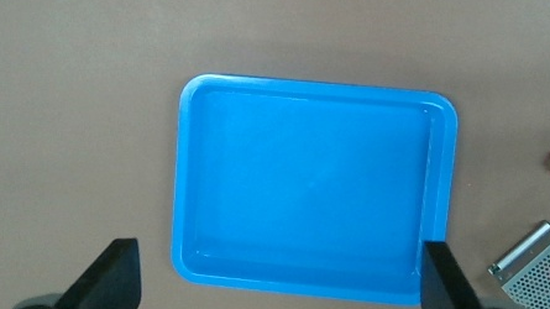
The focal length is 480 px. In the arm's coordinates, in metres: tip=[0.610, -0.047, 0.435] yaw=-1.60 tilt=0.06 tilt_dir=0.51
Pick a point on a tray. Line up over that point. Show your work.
Tray: pixel (307, 179)
Going straight down, the gripper lands at: (313, 124)
Offset right in the image ≈ -0.009 m
Offset up in the image ≈ -0.070 m
Image right, in the arm's axes = (cos(yaw), sin(yaw)) = (cos(-1.60), sin(-1.60)) = (-0.029, -1.000)
Image up, in the arm's axes = (-sin(yaw), cos(yaw)) = (1.000, -0.029)
Move = offset right · image right + offset up · image up = -0.009 · (-0.029, -1.000) + (-0.070) · (1.000, -0.029) = (-0.070, 0.011) m
New position = tip + move = (0.610, -0.047) + (-0.070, 0.011) = (0.540, -0.036) m
Distance to move = √((-0.070)² + 0.011²) = 0.071 m
Lined up to begin with (within 0.02 m)? 0.071 ≥ 0.02, so no
